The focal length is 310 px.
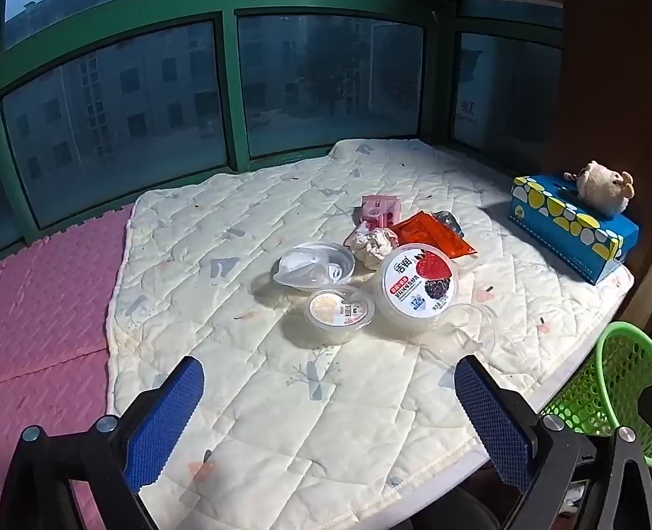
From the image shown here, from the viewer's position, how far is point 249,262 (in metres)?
0.427

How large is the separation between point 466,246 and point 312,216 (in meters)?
0.264

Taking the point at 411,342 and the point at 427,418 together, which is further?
the point at 411,342

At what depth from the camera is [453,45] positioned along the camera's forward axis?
0.722m

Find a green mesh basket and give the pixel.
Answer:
(625, 403)

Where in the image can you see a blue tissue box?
(574, 226)

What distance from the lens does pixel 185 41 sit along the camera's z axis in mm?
506

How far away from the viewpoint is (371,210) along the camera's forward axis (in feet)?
1.615

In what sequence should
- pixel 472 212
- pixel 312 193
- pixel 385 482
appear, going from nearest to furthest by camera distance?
pixel 385 482, pixel 472 212, pixel 312 193

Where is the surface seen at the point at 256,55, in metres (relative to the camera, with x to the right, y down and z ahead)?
(-0.164, -0.494, 0.599)

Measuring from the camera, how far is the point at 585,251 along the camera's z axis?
352 mm

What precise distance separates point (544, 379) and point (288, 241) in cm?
39.0

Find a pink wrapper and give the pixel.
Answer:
(380, 209)

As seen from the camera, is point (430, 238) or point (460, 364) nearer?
point (460, 364)

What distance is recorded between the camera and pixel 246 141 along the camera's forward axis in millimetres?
703

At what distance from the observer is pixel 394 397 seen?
259 mm

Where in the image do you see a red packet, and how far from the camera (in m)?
(431, 234), 0.394 m

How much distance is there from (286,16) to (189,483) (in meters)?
0.859

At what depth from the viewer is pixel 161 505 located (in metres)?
0.168

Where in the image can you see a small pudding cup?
(338, 315)

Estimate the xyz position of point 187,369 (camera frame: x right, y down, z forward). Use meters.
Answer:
(-0.048, 0.036, 0.096)

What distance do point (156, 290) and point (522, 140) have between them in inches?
36.07

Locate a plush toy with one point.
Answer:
[602, 188]
